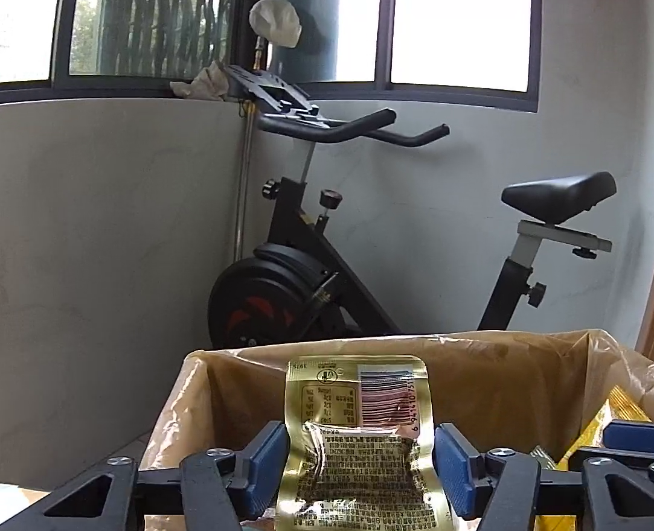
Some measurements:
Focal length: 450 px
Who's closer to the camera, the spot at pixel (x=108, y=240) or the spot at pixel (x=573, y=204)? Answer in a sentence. It's the spot at pixel (x=573, y=204).
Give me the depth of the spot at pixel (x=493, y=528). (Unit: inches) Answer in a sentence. That's 2.5 in.
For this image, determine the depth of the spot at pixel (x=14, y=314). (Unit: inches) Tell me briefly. Somewhere near 34.8 in.
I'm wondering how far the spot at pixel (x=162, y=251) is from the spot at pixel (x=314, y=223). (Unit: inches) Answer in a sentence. My estimate is 18.9 in.
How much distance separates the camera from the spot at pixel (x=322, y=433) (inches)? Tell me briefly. 5.7 in.
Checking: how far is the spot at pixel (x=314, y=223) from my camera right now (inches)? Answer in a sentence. It's 44.9 in away.
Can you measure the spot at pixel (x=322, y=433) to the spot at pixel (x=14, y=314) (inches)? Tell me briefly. Estimated: 41.3 in.
